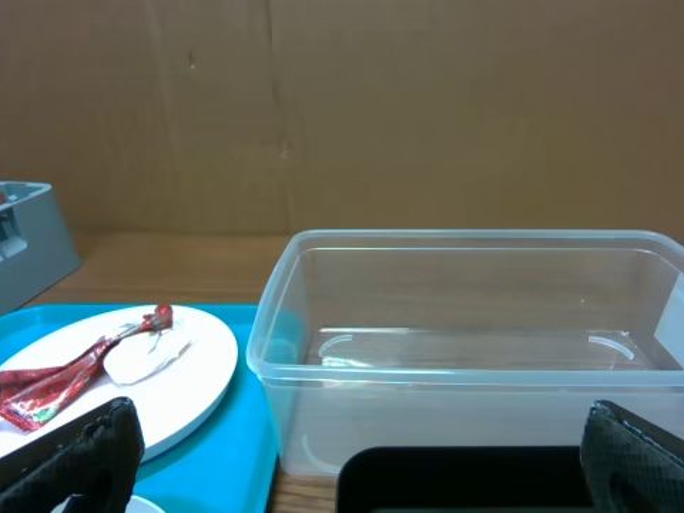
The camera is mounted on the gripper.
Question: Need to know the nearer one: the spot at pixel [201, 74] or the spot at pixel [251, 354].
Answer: the spot at pixel [251, 354]

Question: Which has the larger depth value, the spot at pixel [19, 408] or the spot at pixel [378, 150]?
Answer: the spot at pixel [378, 150]

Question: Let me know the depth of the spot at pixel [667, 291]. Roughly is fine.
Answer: 0.36 m

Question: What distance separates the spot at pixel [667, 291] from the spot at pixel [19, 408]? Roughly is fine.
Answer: 0.50 m

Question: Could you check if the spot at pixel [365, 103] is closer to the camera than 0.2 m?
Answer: no

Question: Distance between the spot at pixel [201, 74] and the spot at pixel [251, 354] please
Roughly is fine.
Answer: 0.43 m

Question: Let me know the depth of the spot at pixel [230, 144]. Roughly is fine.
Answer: 0.60 m

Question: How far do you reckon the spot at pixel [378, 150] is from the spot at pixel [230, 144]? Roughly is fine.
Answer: 0.19 m

